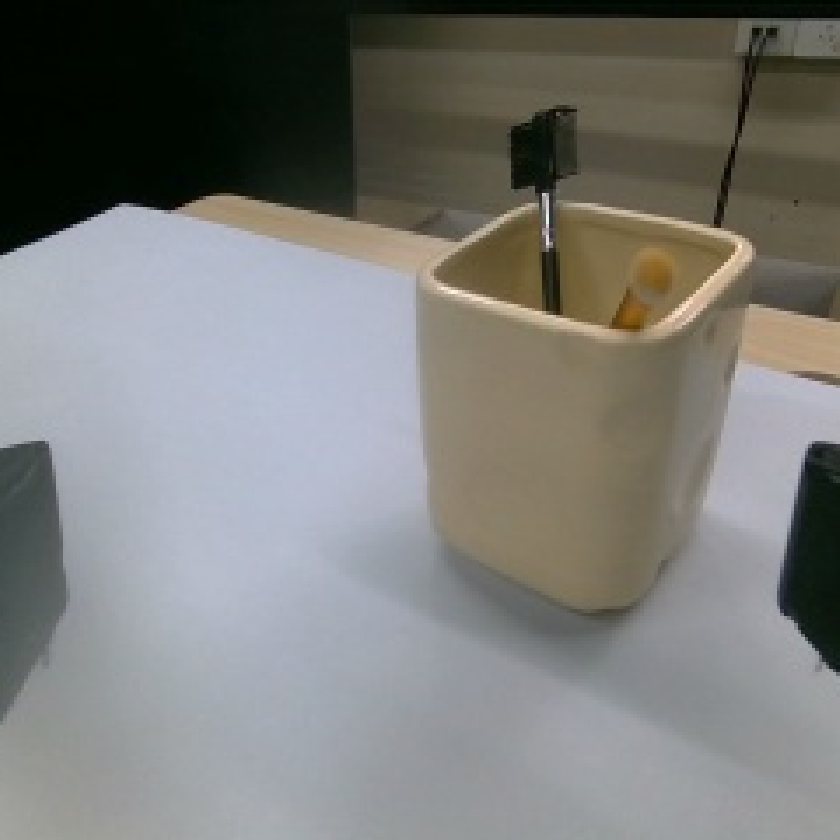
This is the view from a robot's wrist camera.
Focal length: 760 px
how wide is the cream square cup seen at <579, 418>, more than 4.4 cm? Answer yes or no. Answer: yes
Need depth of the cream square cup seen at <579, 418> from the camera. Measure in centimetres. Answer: It's about 20.6 cm away.
